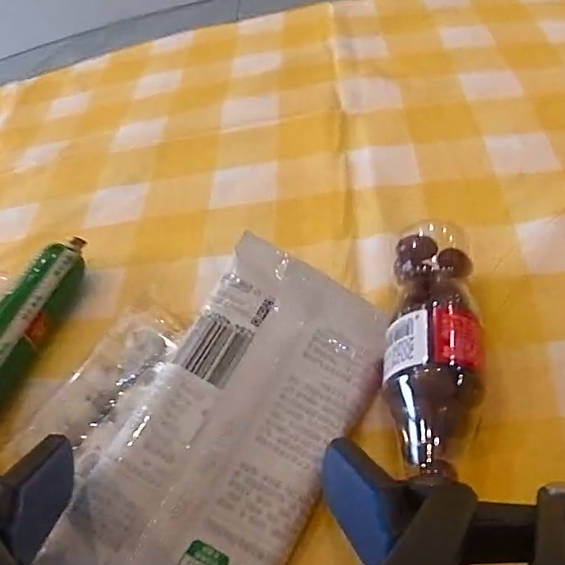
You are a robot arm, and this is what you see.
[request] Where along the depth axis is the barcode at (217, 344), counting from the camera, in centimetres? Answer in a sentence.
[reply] From the lens, the barcode at (217, 344) is about 17.6 centimetres away.
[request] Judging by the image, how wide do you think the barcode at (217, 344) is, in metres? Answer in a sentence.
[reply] From the image, the width of the barcode at (217, 344) is estimated at 0.017 metres.
